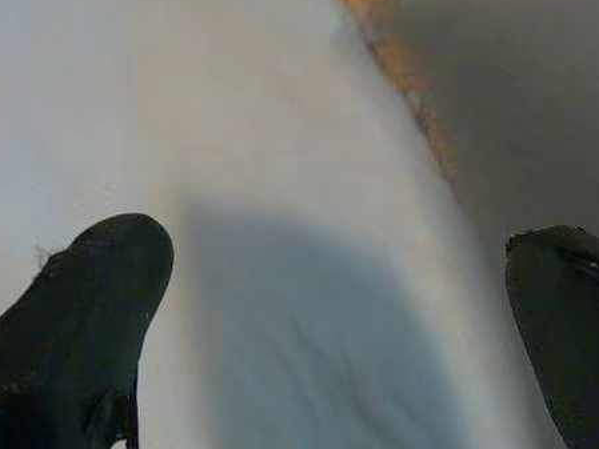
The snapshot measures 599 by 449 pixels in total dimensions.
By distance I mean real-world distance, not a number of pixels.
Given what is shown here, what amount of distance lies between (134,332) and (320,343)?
0.345m

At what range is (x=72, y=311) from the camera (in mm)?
69

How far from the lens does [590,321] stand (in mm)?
79

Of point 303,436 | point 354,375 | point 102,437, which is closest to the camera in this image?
point 102,437

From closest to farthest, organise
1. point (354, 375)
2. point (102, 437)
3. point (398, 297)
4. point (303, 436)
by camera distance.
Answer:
point (102, 437) < point (303, 436) < point (354, 375) < point (398, 297)

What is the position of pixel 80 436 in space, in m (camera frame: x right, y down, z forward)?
(-0.027, 0.026, 0.069)

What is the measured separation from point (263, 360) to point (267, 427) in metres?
0.046

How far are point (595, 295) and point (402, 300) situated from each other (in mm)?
433

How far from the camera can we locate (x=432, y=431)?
425 mm

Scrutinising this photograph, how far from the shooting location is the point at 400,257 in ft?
1.798

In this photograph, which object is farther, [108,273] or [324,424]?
[324,424]

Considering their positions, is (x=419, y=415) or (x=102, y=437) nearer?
(x=102, y=437)

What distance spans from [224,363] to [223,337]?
0.061 ft

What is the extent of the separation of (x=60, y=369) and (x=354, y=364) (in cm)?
37.9

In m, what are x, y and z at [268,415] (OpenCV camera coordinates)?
(-0.020, 0.123, 0.358)

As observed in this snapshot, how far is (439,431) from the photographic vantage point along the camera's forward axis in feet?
1.405

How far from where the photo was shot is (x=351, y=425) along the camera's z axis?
0.388 metres

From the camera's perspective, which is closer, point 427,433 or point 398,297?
point 427,433

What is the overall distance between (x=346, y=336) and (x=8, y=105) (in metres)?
0.318

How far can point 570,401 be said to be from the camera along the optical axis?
0.083 metres

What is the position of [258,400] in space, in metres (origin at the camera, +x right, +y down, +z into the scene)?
(-0.027, 0.115, 0.361)

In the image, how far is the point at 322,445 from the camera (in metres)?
0.365

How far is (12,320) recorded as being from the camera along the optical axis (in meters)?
0.068
